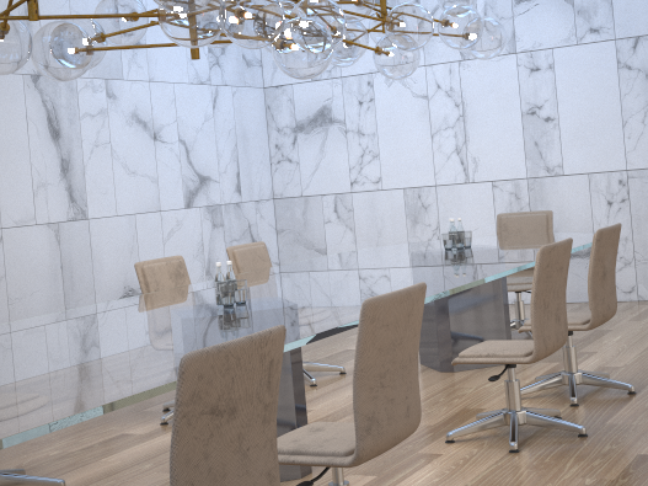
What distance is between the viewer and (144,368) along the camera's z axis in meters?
3.70

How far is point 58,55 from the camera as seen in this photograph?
4.96 m

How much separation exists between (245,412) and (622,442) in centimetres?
285

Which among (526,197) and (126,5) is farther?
(526,197)

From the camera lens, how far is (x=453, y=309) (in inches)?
299

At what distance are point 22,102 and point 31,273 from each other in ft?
4.62

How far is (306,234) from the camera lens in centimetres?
1209

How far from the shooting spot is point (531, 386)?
653cm

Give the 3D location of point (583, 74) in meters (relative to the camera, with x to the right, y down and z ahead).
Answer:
(2.51, -1.63, 10.36)

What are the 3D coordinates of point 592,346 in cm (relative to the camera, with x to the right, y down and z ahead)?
(200, 77, 811)

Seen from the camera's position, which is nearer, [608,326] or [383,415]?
[383,415]

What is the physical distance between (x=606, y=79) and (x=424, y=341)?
3.80 meters

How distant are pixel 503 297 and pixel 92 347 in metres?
4.00

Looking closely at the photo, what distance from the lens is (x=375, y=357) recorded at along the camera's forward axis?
3.81 m

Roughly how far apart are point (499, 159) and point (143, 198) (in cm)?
353

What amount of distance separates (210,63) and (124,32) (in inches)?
238

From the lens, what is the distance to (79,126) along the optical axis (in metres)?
9.62

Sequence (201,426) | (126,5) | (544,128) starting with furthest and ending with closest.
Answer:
(544,128) → (126,5) → (201,426)

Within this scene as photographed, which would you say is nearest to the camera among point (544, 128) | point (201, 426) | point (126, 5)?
point (201, 426)

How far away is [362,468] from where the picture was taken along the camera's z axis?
5.37 metres

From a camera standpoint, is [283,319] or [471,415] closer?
[283,319]

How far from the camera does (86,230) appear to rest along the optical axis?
9655mm

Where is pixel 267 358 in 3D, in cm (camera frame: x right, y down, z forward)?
(-16, 33, 317)
